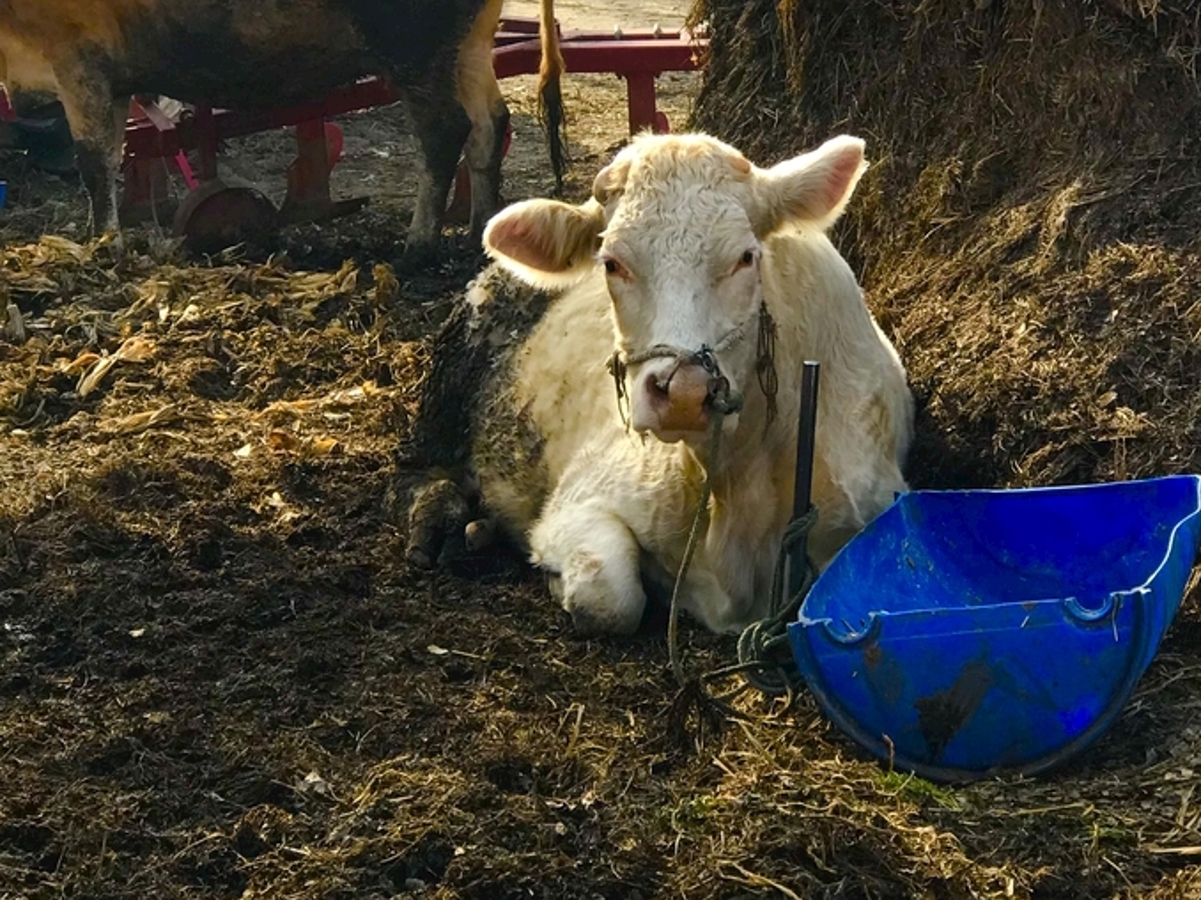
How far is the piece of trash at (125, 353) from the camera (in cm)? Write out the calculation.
Opposite edges: (77, 389), (155, 341)
Real size ≈ 30.0 cm
Size in pixels = √((155 - 77)² + (389 - 341)²) = 92 px
Focal length ≈ 1940 px
Depth = focal length · real size / size in pixels = 1940 · 30.0 / 92 = 632.6 cm
